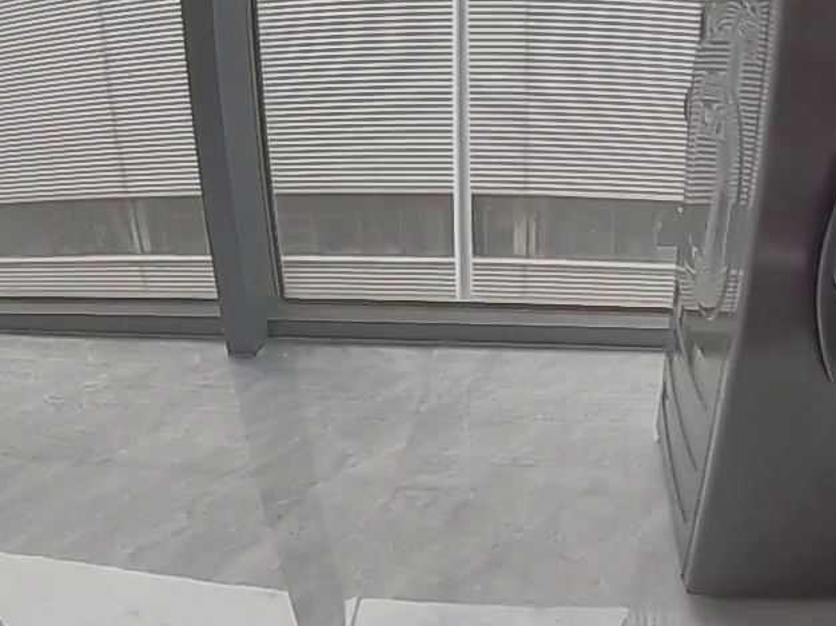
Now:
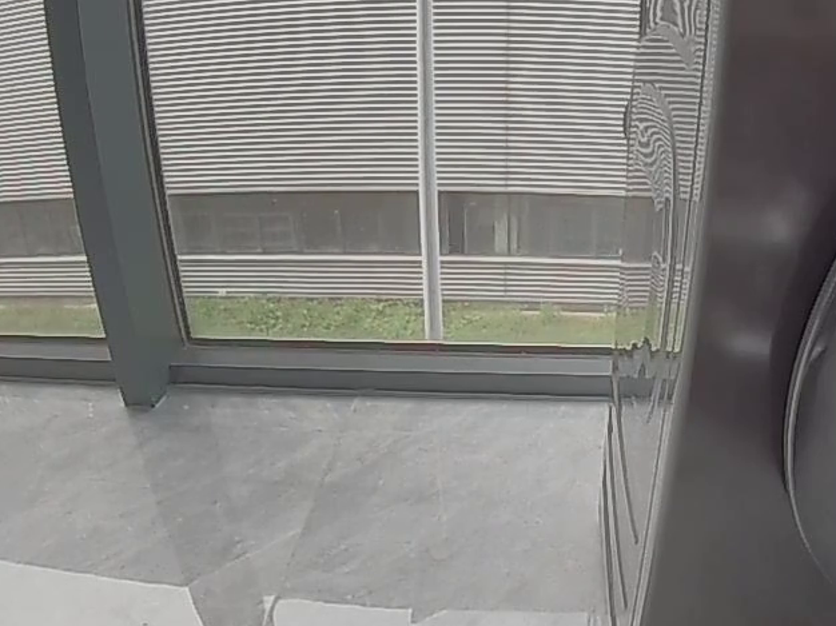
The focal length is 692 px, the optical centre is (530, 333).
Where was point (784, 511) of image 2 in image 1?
[818, 369]
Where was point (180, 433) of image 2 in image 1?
[282, 375]
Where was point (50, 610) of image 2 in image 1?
[191, 507]
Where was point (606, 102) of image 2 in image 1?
[659, 93]
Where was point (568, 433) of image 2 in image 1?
[628, 372]
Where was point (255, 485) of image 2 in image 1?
[361, 410]
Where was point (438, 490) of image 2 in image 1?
[519, 414]
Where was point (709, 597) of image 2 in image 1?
[764, 441]
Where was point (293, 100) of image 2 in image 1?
[391, 87]
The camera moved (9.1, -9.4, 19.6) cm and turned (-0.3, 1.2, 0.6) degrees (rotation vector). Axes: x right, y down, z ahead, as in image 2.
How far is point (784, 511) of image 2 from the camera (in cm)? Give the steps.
Same point in image 1: (818, 369)
Lens distortion: too large to triangulate
Depth ≈ 45.3 cm
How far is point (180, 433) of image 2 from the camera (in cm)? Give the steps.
Same point in image 1: (282, 375)
Lens distortion: too large to triangulate
Depth ≈ 108.4 cm
